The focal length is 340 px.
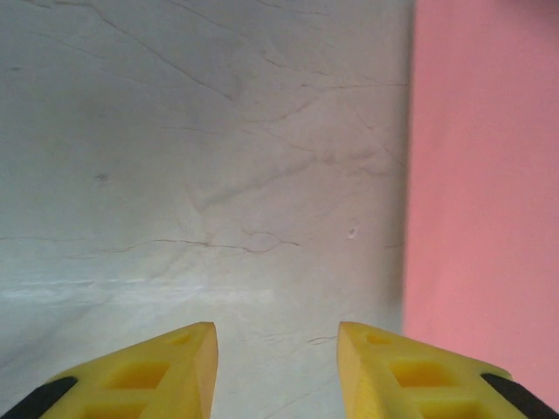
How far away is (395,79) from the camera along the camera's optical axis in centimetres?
19.0

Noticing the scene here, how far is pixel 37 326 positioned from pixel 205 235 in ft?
0.249

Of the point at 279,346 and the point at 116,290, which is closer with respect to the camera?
the point at 116,290

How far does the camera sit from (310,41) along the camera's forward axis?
16.0cm

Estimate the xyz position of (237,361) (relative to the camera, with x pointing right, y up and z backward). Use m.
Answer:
(-0.020, -0.083, -0.187)

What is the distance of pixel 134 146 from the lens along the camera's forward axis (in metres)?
0.136

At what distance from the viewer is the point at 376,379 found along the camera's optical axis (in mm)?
63

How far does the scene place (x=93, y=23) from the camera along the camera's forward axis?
12.0 centimetres

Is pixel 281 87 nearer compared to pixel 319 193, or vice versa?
pixel 281 87

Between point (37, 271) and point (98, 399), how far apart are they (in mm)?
96

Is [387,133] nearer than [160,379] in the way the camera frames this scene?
No

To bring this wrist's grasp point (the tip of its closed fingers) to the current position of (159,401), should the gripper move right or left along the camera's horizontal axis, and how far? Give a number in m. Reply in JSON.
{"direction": "left", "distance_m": 0.020}

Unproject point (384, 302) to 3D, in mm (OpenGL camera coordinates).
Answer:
(75, -63, -233)

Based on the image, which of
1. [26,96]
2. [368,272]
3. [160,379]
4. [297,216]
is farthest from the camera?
[368,272]

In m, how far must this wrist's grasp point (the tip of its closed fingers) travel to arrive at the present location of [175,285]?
0.081

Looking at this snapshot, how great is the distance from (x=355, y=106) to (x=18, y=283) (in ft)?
0.561

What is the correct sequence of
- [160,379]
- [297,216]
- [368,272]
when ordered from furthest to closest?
[368,272]
[297,216]
[160,379]

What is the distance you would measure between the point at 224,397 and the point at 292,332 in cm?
5.2

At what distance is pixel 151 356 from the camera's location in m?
0.071

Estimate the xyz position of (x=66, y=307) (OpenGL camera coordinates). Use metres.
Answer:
(-0.085, -0.040, -0.139)

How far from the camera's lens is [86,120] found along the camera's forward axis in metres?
0.126

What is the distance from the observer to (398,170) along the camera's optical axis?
8.21 inches

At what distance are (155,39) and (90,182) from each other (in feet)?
0.197

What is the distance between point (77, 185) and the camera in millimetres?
130

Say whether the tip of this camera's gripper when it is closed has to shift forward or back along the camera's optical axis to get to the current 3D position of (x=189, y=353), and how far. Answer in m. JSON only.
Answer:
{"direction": "back", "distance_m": 0.021}

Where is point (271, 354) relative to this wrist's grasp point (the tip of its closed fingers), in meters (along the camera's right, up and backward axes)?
(-0.003, -0.048, -0.105)

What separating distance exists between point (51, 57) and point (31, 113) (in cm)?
2.1
